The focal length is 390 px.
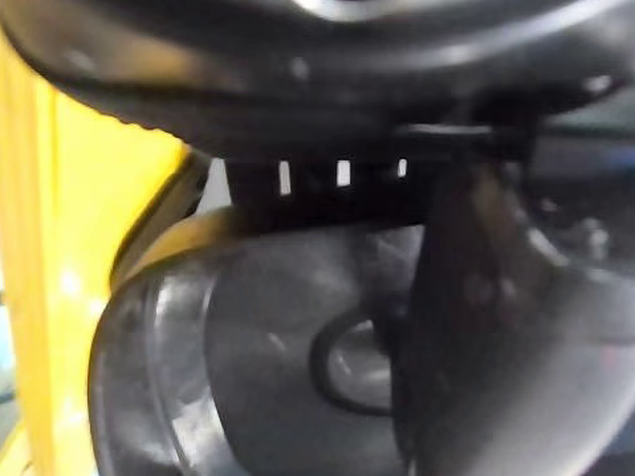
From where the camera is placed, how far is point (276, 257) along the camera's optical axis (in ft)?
0.291

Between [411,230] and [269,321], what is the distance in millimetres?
39

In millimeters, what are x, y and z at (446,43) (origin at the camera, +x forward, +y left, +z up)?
(44, -14, 22)

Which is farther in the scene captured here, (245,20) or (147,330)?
(147,330)

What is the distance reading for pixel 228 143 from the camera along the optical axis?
0.218 ft

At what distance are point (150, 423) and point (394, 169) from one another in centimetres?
8.5

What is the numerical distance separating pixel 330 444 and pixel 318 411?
0.44 inches

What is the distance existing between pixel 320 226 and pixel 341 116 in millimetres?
36

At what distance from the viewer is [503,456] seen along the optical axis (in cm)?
5.9

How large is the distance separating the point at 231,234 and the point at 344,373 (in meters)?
0.043

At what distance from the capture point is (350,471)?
106 mm

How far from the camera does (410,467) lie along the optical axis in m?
0.073

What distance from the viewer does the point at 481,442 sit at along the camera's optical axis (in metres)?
0.059

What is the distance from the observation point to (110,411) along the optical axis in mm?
93

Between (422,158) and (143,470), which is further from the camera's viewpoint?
(143,470)

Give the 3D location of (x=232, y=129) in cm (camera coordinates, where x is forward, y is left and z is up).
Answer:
(5.9, 1.2, 1.6)

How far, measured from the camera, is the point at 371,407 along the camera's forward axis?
0.328 ft

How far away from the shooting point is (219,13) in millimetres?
46

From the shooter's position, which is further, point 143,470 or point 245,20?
point 143,470

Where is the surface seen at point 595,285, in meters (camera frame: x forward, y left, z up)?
(0.043, -0.031, -0.005)

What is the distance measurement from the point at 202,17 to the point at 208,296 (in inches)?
2.43
